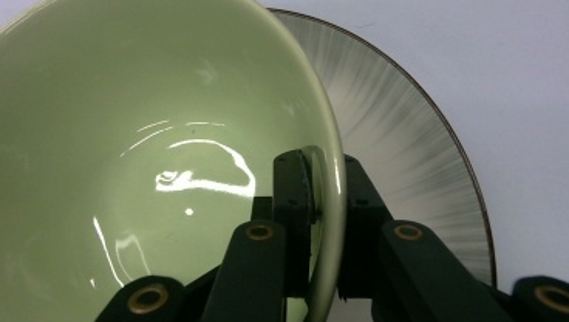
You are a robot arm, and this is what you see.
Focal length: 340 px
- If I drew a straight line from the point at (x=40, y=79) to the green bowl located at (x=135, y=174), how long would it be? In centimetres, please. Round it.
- 5 cm
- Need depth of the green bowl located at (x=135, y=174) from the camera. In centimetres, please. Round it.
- 13 cm
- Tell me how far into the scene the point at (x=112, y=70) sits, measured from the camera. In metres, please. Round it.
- 0.10 m
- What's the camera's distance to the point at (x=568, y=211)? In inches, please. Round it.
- 4 in
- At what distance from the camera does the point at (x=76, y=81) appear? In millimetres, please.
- 99 mm
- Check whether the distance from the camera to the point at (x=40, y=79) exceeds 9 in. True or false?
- False
